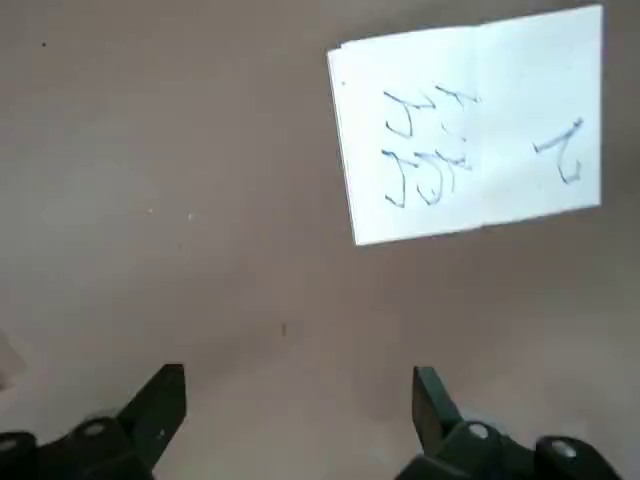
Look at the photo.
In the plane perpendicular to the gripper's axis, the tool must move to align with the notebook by 0.162 m to the right and 0.146 m up.
